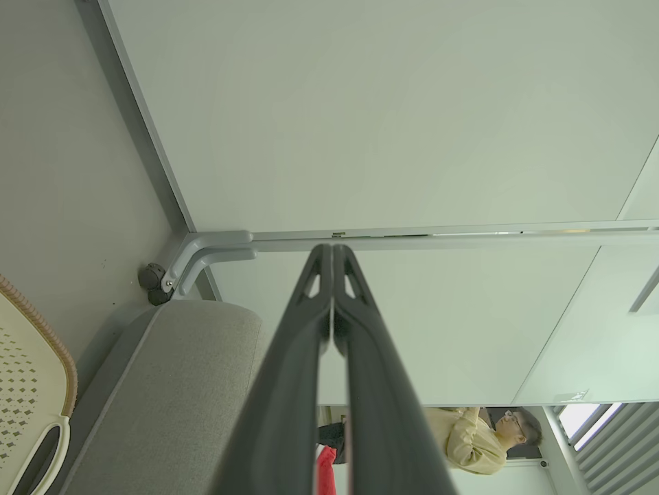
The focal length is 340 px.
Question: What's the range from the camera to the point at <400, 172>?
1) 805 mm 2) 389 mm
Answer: 1)

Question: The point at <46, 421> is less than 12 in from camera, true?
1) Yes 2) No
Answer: 2)

